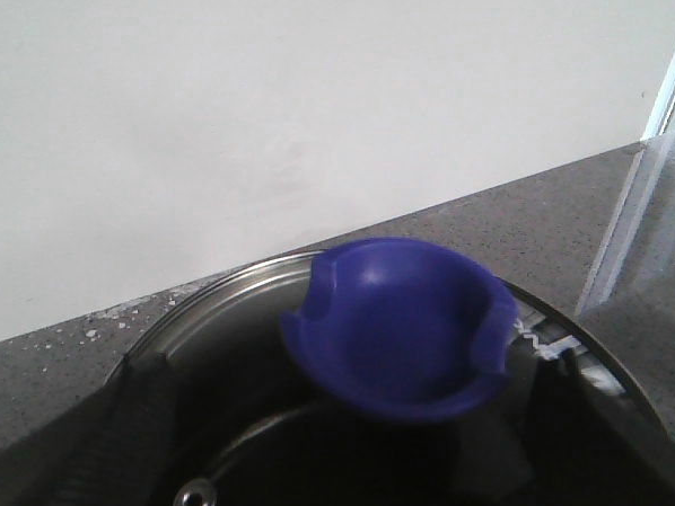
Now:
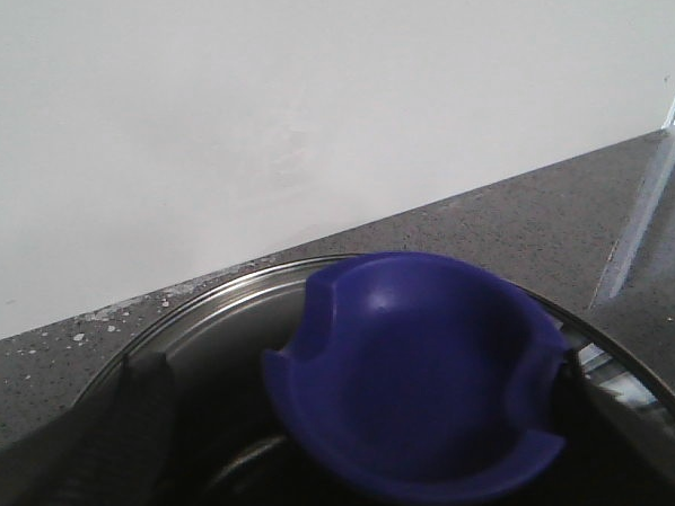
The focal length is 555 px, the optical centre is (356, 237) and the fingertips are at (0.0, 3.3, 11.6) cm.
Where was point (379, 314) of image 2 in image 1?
[371, 288]
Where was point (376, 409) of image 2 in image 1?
[366, 358]
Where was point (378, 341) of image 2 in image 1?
[369, 308]
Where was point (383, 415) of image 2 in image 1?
[371, 362]
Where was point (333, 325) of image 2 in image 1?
[334, 295]
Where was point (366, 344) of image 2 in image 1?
[359, 310]
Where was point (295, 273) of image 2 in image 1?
[295, 264]
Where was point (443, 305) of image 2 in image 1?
[421, 281]
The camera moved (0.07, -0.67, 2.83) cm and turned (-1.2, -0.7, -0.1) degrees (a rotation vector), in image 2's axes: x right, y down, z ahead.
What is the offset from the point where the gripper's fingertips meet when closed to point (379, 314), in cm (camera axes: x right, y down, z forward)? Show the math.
Same point in image 1: (371, 288)
Lens distortion: small
With the camera's turn undone = (371, 288) rotated by (1.2, 0.7, 0.1) degrees = (378, 276)
Disparity in y = 276 − 314 = -38 px
Pixels from centre = 276 − 237 = 39 px
Depth = (focal length × move down − pixels from centre × move ahead) ÷ disparity = (555 × (-0.67) − 39 × 2.83) ÷ (-38) = (-371.85 − 110.37) ÷ (-38) = -482.22 ÷ (-38) = 12.7 cm
Right of the camera = (x − centre x) × depth ÷ focal length = (379 − 356) × 12.7 ÷ 555 = 0.5 cm
Down from the camera = (y − centre y) × depth ÷ focal length = (314 − 237) × 12.7 ÷ 555 = 1.8 cm
Offset = (right, down, depth) − fingertips = (0.5, 1.8, 12.7) − (0.0, 3.3, 11.6) = (0.5, -1.5, 1.1) cm
Between the fingers? no
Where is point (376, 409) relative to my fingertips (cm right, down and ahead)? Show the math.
Same point in image 1: (366, 358)
Lens distortion: small
With the camera's turn undone = (366, 358) rotated by (1.2, 0.7, 0.1) degrees = (373, 346)
Disparity in y = 346 − 409 = -63 px
Pixels from centre = 346 − 237 = 109 px
Depth = (focal length × move down − pixels from centre × move ahead) ÷ disparity = (555 × (-0.67) − 109 × 2.83) ÷ (-63) = (-371.85 − 308.47) ÷ (-63) = -680.32 ÷ (-63) = 10.8 cm
Right of the camera = (x − centre x) × depth ÷ focal length = (376 − 356) × 10.8 ÷ 555 = 0.4 cm
Down from the camera = (y − centre y) × depth ÷ focal length = (409 − 237) × 10.8 ÷ 555 = 3.3 cm
Offset = (right, down, depth) − fingertips = (0.4, 3.3, 10.8) − (0.0, 3.3, 11.6) = (0.4, 0.0, -0.8) cm
Between the fingers? yes
